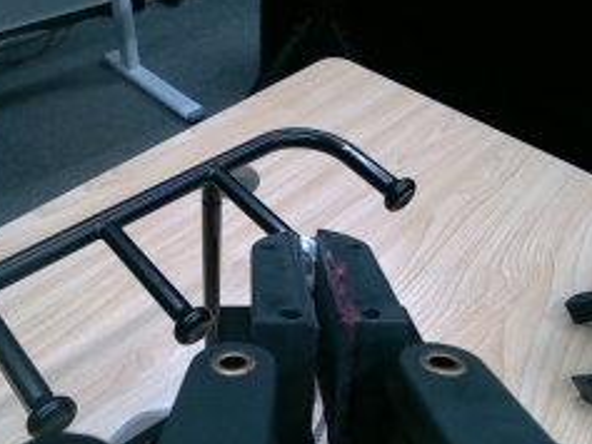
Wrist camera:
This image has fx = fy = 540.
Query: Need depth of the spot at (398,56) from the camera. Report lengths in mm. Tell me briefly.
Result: Measured from the camera, the spot at (398,56) is 1409 mm away.
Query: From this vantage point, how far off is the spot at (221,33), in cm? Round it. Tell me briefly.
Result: The spot at (221,33) is at a depth of 207 cm.
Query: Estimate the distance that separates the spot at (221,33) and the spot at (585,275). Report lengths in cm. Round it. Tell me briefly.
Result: distance from the spot at (221,33) to the spot at (585,275) is roughly 187 cm
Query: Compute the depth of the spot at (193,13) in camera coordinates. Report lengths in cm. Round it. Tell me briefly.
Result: The spot at (193,13) lies at roughly 218 cm from the camera.
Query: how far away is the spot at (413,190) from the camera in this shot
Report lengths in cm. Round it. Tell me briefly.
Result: The spot at (413,190) sits 20 cm from the camera.
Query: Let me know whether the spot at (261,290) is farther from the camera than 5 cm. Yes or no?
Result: Yes.
